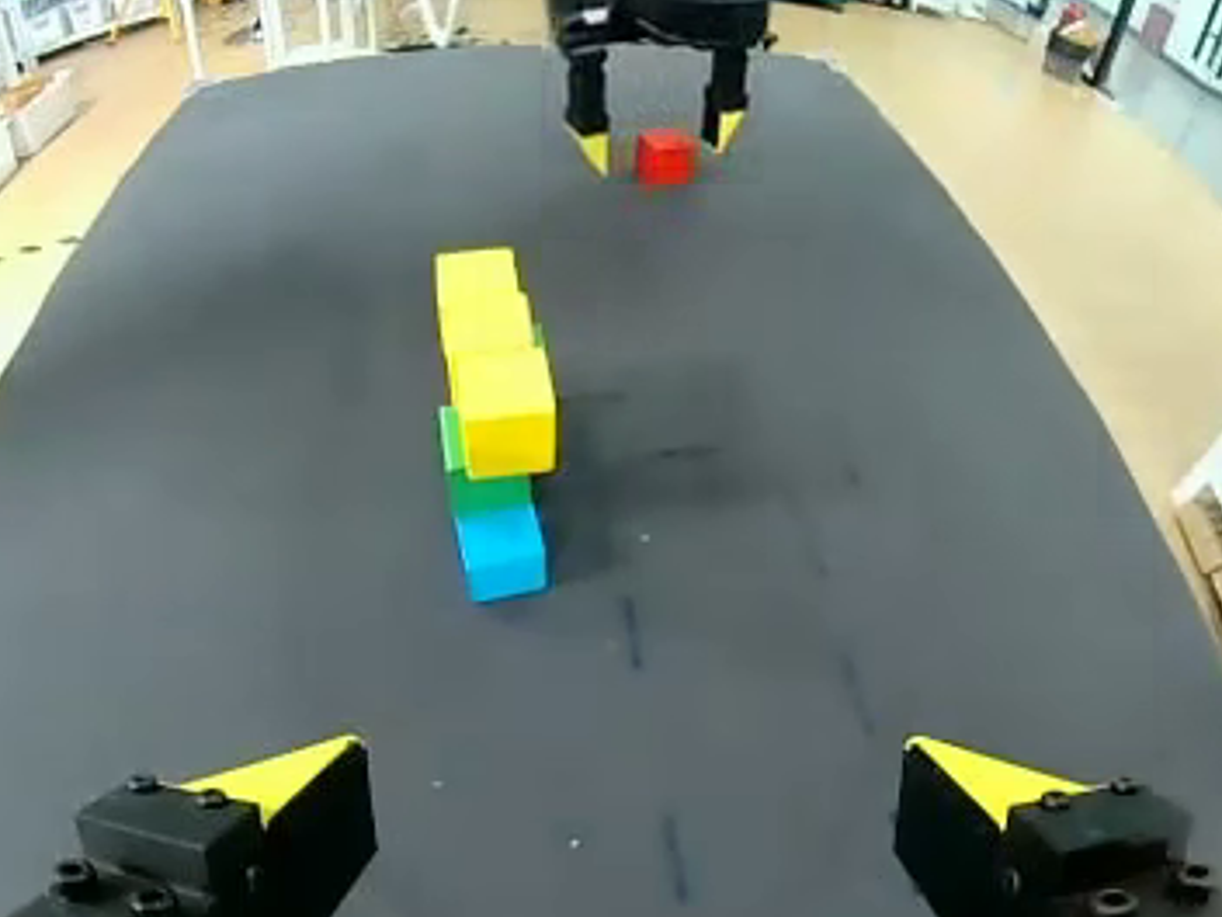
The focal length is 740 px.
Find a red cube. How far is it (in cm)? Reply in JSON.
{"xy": [664, 151], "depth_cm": 46.2}
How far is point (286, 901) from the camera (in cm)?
7.1
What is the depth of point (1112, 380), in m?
1.518
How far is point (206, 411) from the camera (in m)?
0.324
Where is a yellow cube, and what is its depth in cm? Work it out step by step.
Location: (505, 387)
Opposite edges: (501, 354), (510, 475)
Size in the image = √((510 - 501)² + (475 - 354)²) = 121 px
Real size ≈ 4.0 cm
Distance = focal length · real size / size in the image = 740 · 4.0 / 121 = 24.5 cm
